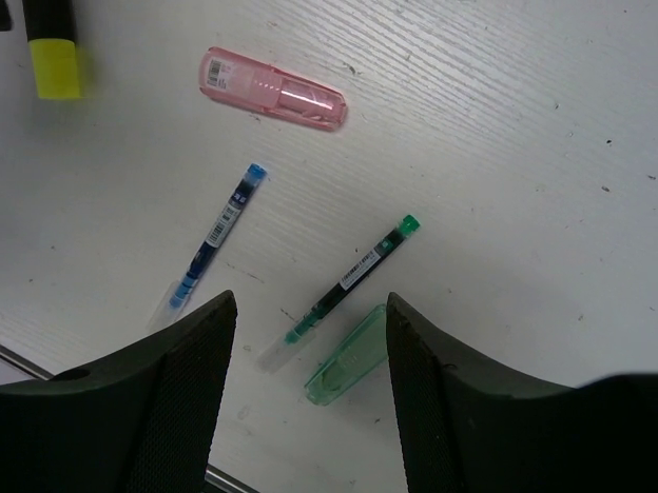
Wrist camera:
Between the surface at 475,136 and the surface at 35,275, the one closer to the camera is the surface at 475,136.
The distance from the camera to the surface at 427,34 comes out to 0.220 m.
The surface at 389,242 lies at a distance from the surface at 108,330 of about 0.216 m.
